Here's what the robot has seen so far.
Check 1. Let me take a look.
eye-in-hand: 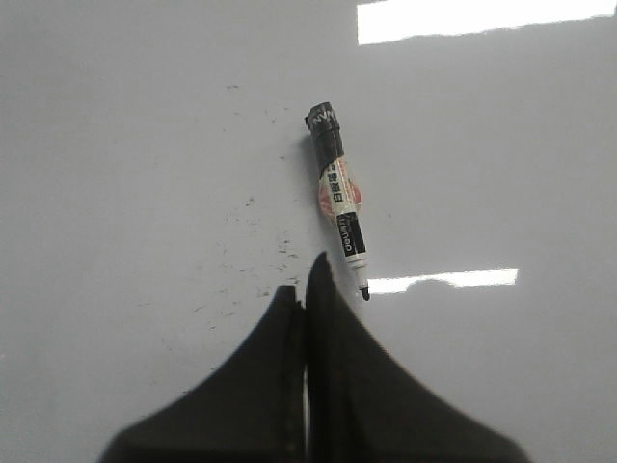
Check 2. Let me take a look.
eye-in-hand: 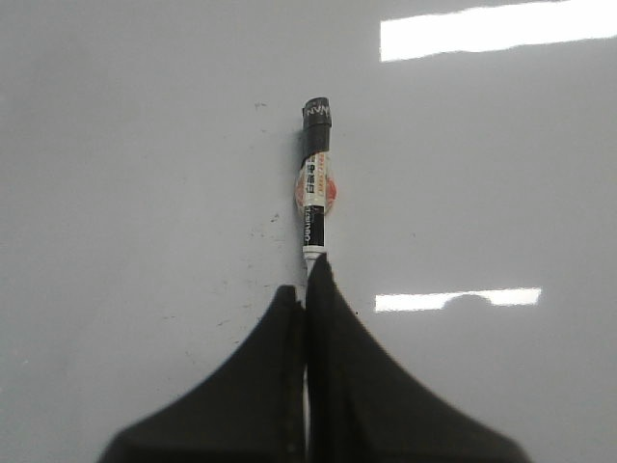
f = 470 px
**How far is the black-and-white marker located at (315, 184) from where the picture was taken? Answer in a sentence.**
The black-and-white marker located at (315, 184) sits 328 mm from the camera.

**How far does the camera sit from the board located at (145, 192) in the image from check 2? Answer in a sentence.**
Looking through the camera, the board located at (145, 192) in the image from check 2 is about 362 mm away.

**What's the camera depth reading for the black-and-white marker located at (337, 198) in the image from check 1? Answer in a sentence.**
The distance between the lens and the black-and-white marker located at (337, 198) in the image from check 1 is 317 mm.

